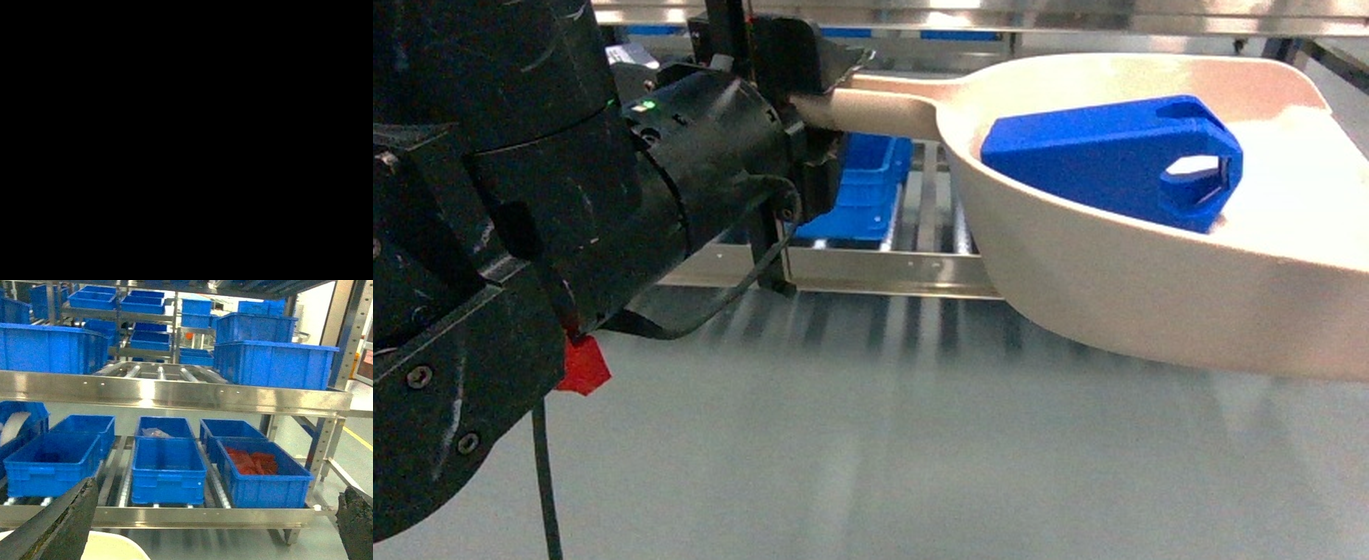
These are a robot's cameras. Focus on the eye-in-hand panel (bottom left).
Along the camera's viewing axis, the spot at (x=198, y=472) is 1.3 m out.
Relative to the camera, the spot at (x=292, y=514) sits at a depth of 1.3 m.
Of the spot at (x=64, y=550) and the spot at (x=268, y=428), the shallower in depth is the spot at (x=64, y=550).
